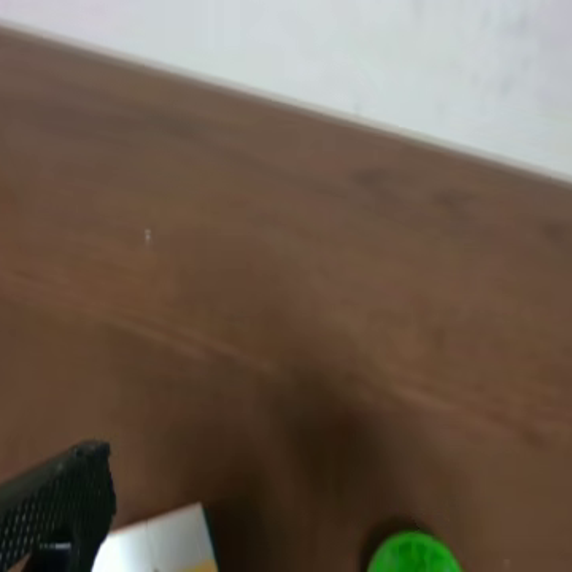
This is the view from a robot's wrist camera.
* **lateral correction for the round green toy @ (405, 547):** right
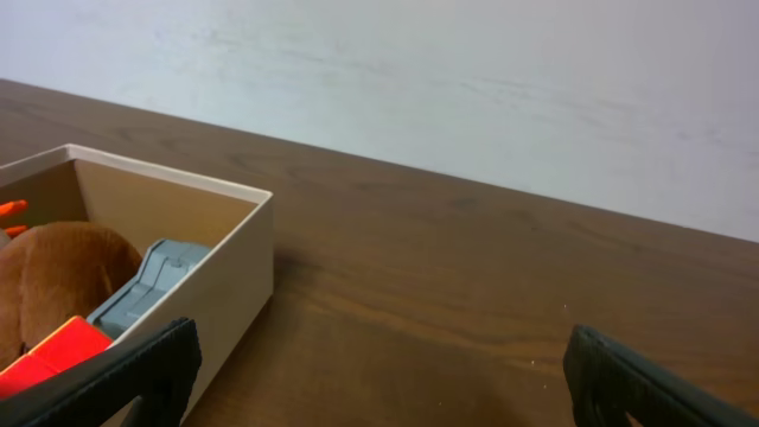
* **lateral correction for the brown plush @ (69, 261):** left
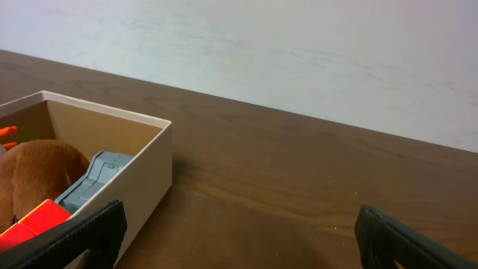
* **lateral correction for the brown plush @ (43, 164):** left
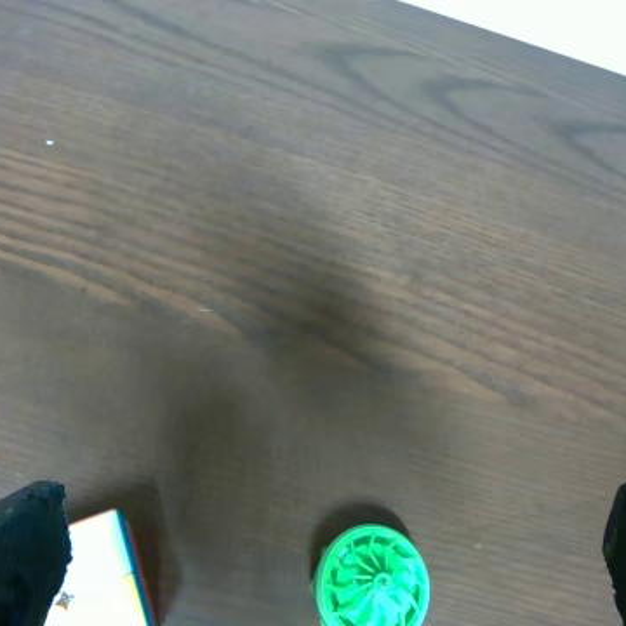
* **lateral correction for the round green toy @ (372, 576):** right
